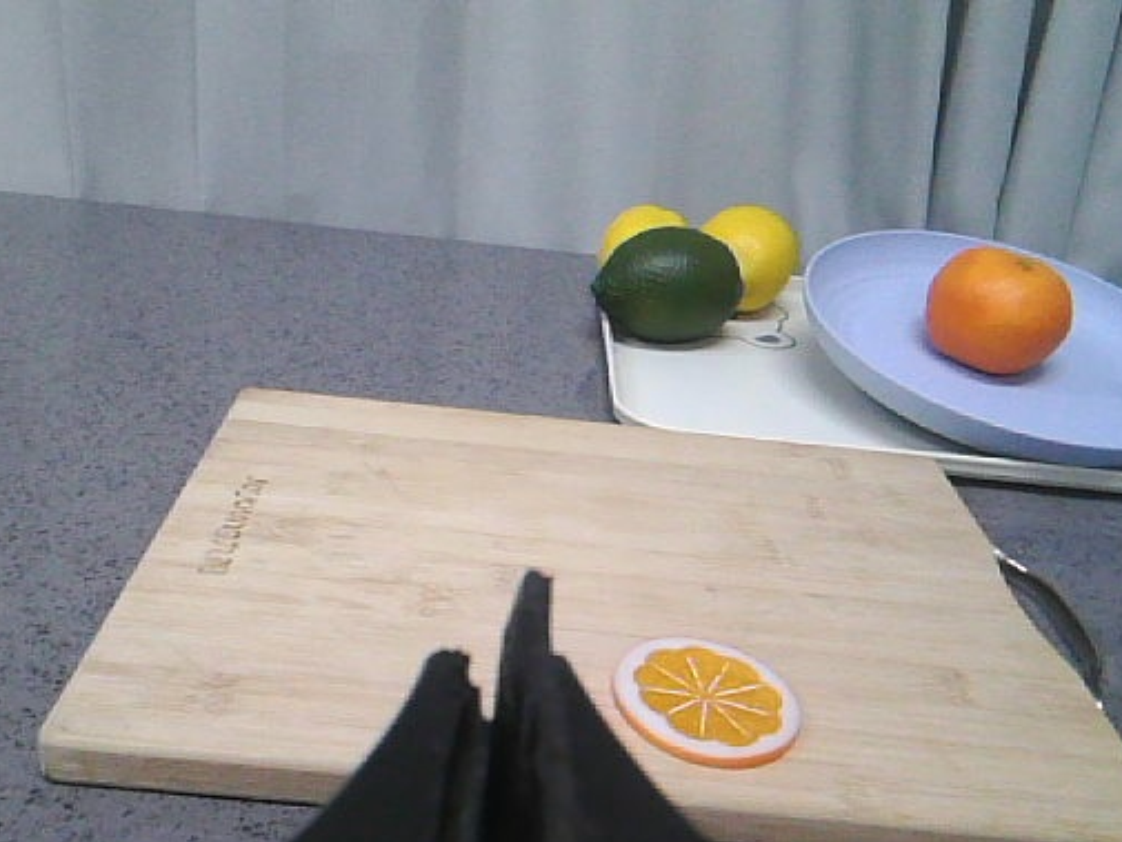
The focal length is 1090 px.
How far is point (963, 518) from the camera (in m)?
0.471
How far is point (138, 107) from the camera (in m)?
0.768
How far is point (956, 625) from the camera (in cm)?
39.9
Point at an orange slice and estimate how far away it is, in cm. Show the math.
Position in the image: (696, 698)
Edges: (613, 679), (798, 725)
Size in the image = √((798 − 613)² + (725 − 679)²) = 191 px
Real size ≈ 5.8 cm
Distance from the camera = focal length × real size / size in the image = 1090 × 5.8 / 191 = 33.1 cm
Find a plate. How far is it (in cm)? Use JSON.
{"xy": [1096, 405], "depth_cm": 58.8}
